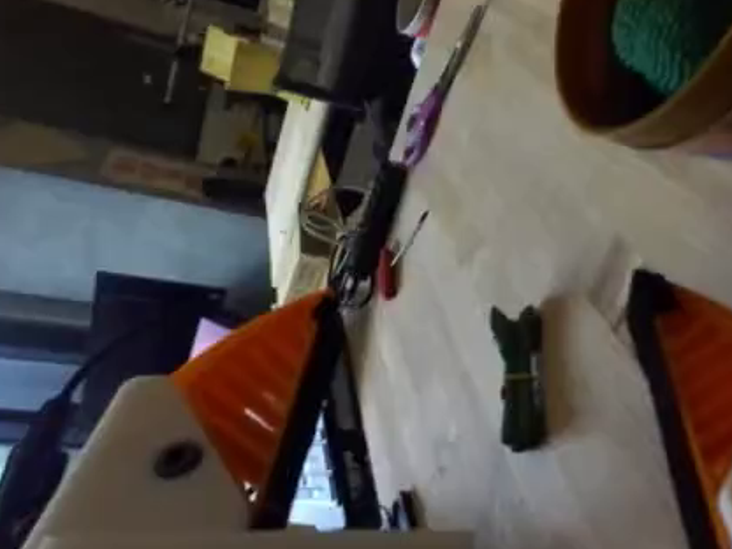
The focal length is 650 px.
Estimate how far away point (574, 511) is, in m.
0.389
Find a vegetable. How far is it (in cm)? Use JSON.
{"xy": [521, 377], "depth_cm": 44.4}
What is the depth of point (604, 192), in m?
0.432
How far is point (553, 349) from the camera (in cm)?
44.7
